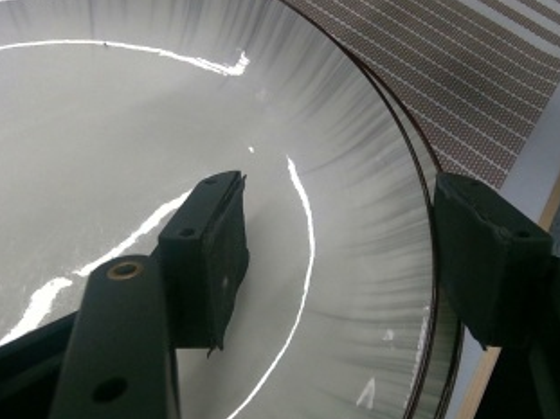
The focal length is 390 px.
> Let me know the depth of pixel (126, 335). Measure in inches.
2.2 inches.
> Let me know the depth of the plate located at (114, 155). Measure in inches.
5.9 inches.
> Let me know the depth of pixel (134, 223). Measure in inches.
5.3 inches.
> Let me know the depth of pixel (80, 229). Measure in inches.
5.4 inches.
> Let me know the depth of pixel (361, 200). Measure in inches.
4.9 inches.
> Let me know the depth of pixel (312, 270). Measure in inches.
4.9 inches.
